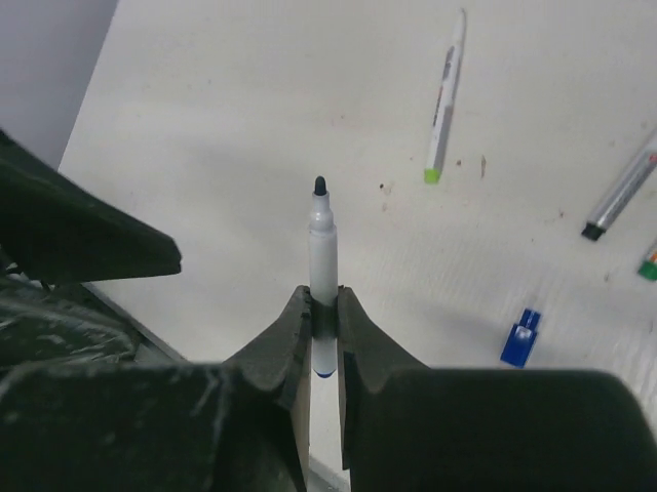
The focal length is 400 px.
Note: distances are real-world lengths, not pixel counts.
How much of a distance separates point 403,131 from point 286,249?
0.133 meters

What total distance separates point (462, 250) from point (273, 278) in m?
0.158

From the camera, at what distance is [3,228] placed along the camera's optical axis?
161 mm

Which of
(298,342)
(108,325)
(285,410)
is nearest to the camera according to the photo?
(285,410)

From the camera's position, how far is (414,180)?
286mm

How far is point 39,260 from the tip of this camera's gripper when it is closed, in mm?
127

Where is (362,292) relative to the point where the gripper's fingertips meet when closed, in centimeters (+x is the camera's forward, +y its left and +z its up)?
(14.2, -2.5, -1.4)

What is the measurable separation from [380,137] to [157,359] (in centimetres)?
30.1

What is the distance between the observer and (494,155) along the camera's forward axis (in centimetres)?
25.9

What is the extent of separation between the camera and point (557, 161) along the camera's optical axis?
0.781 ft

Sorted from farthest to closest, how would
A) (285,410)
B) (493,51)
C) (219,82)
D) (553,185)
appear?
(219,82) → (493,51) → (553,185) → (285,410)

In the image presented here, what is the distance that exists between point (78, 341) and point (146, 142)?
41.7cm

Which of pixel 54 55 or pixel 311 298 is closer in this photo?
pixel 311 298

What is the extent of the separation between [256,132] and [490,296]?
0.261m

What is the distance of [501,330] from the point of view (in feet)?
0.780

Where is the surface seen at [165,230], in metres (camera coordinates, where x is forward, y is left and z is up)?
(0.432, 0.178, 0.020)

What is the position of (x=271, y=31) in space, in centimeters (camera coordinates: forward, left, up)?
(40.1, 5.9, 22.0)

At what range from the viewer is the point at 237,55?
423mm

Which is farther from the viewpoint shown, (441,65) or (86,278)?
(441,65)

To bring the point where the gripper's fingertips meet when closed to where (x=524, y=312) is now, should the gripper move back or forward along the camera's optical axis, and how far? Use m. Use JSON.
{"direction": "forward", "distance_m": 0.083}

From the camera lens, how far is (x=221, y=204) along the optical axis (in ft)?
1.286

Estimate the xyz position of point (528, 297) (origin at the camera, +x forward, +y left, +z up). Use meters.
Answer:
(0.233, -0.116, -0.029)

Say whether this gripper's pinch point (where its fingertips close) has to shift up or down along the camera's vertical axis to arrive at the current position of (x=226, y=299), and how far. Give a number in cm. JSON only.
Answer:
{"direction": "down", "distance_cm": 2.9}

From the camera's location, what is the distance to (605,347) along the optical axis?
20.9 centimetres

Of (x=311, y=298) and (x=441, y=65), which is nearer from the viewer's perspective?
(x=311, y=298)

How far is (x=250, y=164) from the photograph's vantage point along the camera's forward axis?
0.380 m

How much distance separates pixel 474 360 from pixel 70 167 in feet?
2.015
